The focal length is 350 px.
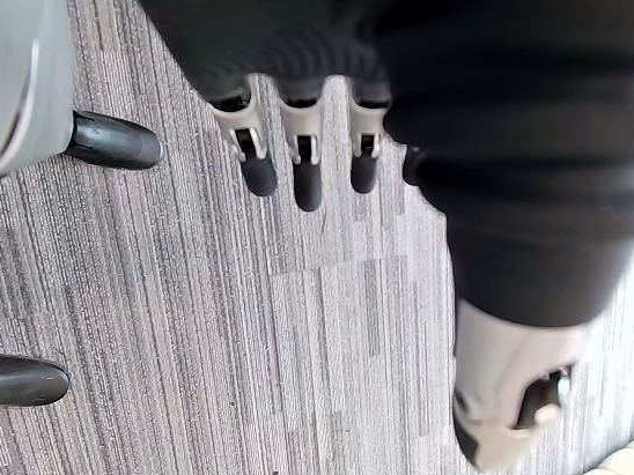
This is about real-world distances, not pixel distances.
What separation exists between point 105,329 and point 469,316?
59.1 cm

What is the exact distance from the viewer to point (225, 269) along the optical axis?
59.6cm

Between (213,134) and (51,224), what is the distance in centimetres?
25.5

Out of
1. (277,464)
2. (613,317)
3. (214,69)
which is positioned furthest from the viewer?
(613,317)

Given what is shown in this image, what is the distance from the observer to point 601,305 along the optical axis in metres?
0.060

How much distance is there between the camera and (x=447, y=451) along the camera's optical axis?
839 millimetres

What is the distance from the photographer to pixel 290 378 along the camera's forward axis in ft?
2.150

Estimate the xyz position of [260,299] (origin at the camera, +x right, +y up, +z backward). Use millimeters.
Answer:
(-98, -111, -622)

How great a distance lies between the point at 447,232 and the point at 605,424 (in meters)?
1.694

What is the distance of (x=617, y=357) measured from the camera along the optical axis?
1196 millimetres

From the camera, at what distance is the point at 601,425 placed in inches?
46.23

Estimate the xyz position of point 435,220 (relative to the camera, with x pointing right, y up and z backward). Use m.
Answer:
(0.272, 0.040, -0.781)

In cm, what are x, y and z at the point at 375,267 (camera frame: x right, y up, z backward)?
(12.3, -6.3, -71.9)

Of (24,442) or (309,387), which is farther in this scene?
(309,387)

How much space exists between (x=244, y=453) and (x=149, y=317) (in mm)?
306

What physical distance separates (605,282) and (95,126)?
56.5 cm

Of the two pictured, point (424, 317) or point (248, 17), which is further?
point (424, 317)

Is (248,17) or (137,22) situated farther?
(137,22)

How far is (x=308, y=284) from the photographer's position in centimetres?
65.8

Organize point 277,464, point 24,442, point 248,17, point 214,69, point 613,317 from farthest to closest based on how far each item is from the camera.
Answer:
point 613,317
point 277,464
point 24,442
point 214,69
point 248,17

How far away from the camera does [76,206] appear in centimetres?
51.7

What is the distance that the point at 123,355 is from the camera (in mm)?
547

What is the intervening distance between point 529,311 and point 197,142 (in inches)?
22.81
